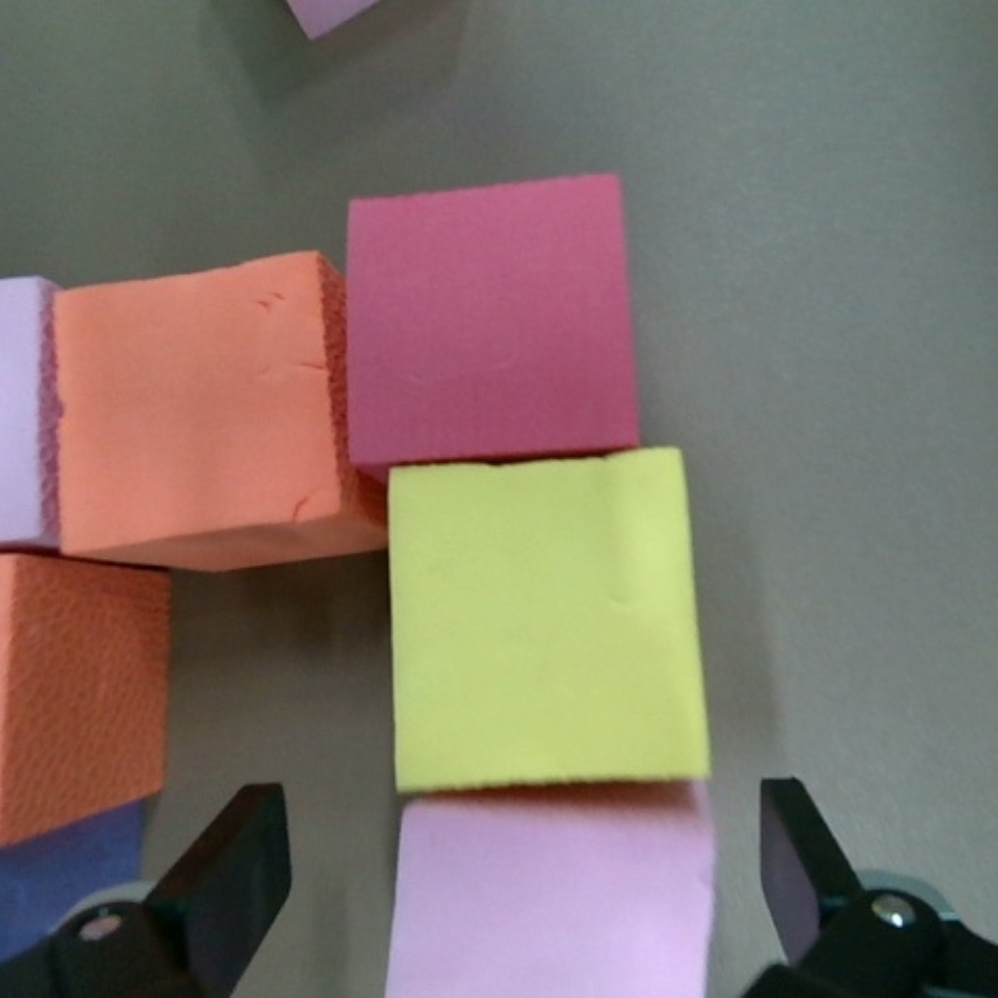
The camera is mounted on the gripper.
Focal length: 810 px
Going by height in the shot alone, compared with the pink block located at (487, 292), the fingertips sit lower.
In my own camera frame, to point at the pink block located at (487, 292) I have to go up.
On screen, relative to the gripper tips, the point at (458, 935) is lower.
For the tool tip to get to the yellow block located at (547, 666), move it 0 cm to the right, 3 cm up and 1 cm back.
